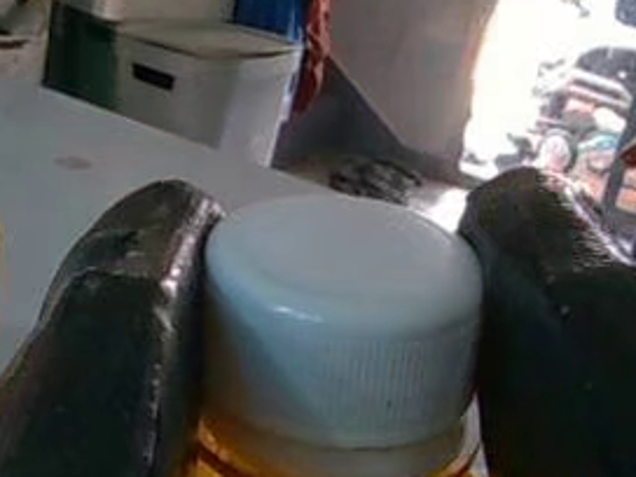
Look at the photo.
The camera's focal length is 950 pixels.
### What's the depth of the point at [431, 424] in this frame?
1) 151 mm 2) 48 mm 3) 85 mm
3)

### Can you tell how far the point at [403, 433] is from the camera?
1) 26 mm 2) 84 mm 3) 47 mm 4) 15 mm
2)

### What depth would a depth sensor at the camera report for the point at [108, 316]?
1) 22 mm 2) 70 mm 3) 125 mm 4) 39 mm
2)

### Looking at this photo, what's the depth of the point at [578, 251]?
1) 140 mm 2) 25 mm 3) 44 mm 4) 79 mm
4)

